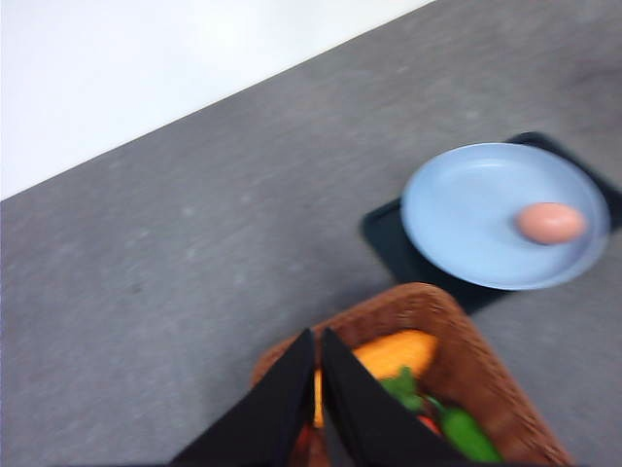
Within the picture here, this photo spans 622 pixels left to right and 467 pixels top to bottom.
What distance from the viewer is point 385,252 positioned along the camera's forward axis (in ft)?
1.701

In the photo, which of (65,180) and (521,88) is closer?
(521,88)

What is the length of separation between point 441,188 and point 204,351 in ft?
1.129

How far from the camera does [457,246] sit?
50.7cm

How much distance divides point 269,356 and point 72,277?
0.339m

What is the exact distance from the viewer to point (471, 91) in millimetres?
663

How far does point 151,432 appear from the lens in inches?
17.69

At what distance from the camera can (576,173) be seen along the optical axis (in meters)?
0.518

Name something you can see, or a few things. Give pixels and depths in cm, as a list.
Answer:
- blue plate [466, 209]: 53.5 cm
- wicker basket [457, 336]: 39.5 cm
- yellow corn cob [394, 352]: 39.5 cm
- reddish-brown egg [550, 223]: 46.5 cm

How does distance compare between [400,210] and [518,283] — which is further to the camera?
[400,210]

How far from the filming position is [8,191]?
696 mm

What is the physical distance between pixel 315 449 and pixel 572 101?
1.841 ft

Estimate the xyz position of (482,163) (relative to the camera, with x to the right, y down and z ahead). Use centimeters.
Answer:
(20.3, -8.8, 56.7)

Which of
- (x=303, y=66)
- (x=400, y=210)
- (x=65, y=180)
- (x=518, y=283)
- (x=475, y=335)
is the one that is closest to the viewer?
(x=475, y=335)

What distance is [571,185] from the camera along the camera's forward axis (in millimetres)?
518

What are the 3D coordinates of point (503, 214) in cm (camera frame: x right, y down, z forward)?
(21.3, -2.2, 52.2)

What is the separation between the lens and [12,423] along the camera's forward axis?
1.573 ft

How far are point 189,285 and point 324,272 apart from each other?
0.169 m
